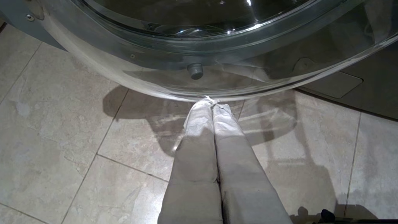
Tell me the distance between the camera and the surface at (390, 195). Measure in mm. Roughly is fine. 666
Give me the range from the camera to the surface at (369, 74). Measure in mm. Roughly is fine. 607
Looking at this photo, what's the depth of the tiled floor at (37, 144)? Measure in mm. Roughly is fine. 674
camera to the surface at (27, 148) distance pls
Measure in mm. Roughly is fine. 670
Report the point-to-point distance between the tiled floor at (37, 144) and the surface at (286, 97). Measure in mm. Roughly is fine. 728
